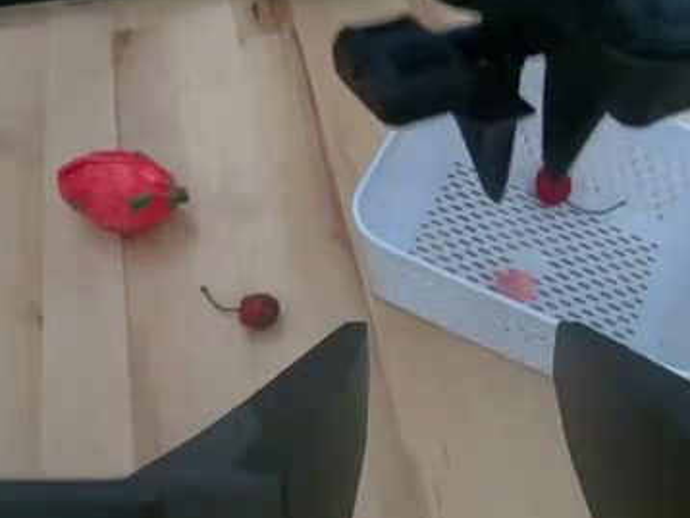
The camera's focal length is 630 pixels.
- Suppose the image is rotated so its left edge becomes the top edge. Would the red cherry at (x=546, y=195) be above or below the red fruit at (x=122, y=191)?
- below
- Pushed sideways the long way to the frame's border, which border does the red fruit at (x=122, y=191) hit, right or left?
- right
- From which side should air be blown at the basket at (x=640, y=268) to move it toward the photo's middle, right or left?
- right
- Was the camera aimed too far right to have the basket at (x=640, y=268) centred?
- no
